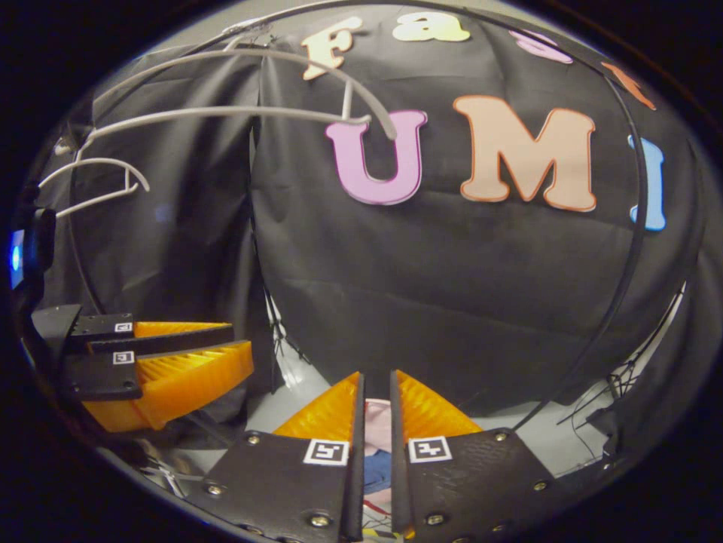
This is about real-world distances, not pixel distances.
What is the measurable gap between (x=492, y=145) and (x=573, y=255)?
0.335m

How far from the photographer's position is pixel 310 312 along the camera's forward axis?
810 millimetres

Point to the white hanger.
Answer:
[245,113]

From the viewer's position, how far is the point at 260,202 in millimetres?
722

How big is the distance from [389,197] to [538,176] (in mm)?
366

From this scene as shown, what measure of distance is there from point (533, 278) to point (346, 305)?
537 millimetres

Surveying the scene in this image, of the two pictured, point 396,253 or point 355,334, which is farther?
point 355,334

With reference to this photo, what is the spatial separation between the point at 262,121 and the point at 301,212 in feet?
1.436

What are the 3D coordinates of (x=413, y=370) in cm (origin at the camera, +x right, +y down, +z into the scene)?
(16.7, 36.9, 71.4)

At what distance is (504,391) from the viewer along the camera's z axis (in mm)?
601

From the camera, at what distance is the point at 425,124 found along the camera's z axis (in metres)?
0.449

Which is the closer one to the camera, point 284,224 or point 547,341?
point 547,341

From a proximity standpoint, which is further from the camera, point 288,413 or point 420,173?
point 288,413

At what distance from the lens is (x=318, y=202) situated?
0.669m

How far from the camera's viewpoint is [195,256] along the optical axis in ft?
1.971

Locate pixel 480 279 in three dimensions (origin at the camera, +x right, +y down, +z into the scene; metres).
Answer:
(0.285, 0.020, 0.524)

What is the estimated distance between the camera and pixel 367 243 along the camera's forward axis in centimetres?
63.6

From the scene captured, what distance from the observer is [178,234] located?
0.537m
